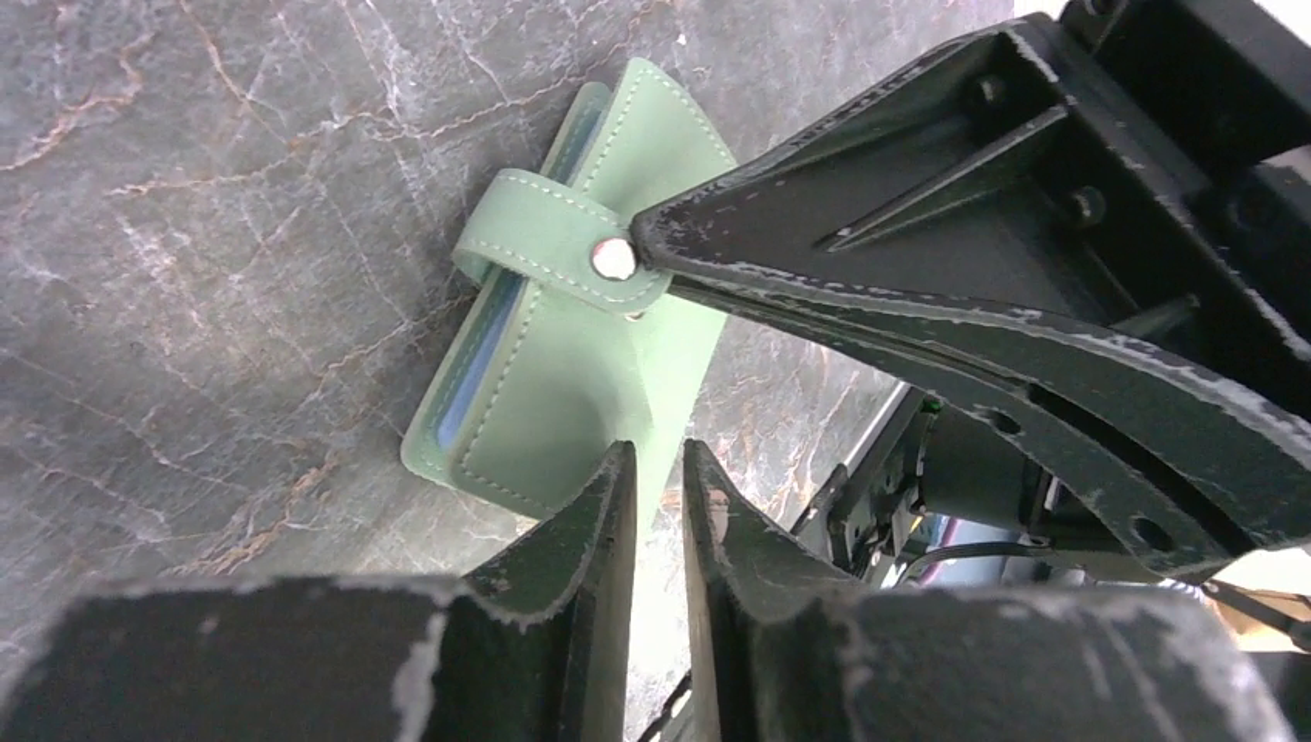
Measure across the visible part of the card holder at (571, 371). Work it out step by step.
True size ≈ 10.4 cm
Edges: (509, 507), (665, 76)
Size in pixels = sqrt((665 - 509)^2 + (507 - 76)^2) = 458 px
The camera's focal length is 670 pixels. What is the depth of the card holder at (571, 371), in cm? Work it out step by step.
Distance from the camera = focal length * true size / size in pixels = 670 * 10.4 / 458 = 15.2 cm
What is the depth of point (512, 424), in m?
0.132
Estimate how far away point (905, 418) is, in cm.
36.0
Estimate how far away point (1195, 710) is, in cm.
3.0
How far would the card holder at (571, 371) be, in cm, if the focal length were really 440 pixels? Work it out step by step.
Distance from the camera = focal length * true size / size in pixels = 440 * 10.4 / 458 = 10.0 cm
